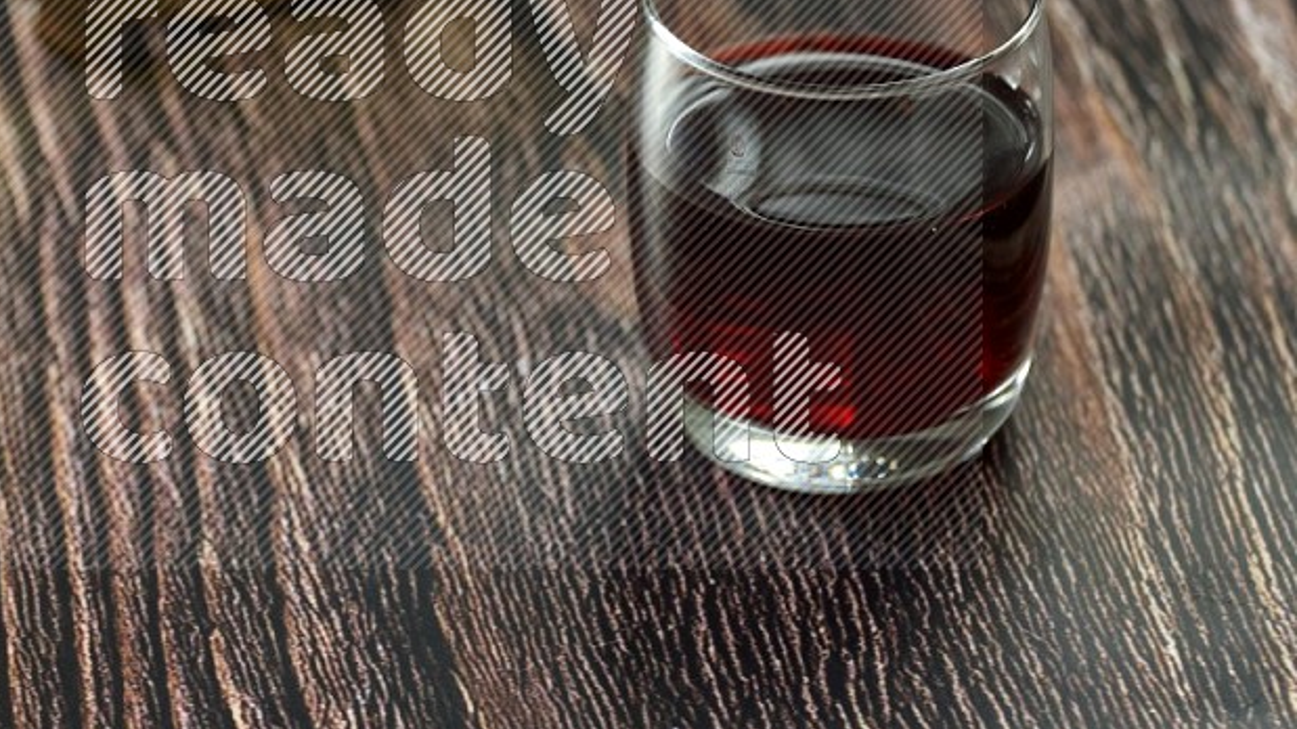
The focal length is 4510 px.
Q: Distance of the glass base from the lens? In cm, please. Use a full sentence.
A: The camera is separated from the glass base by 71.5 centimetres.
Q: From the camera, how far is the drinking glass? In cm, please. Use a full sentence.
A: From the viewpoint of this photo, the drinking glass is 69.7 centimetres away.
Q: Judging from the image, how far is the glass base at pixel (851,451) from the drinking glass at pixel (841,185)? In cm, please. Use a full sentence.
A: From the glass base at pixel (851,451) to the drinking glass at pixel (841,185) it is 4.6 centimetres.
Q: Tell me how far into the scene point (13,551) sits, measured from the camera. In cm, please. Use a full sentence.
A: The depth at point (13,551) is 71.5 centimetres.
Q: Where along the depth axis is point (118,585), counting from the camera? In cm, please. Use a full sentence.
A: The camera's distance to point (118,585) comes out to 70.9 centimetres.
Q: From the camera's point of view, is point (166,639) more than 100 centimetres away? (yes/no)
A: No.
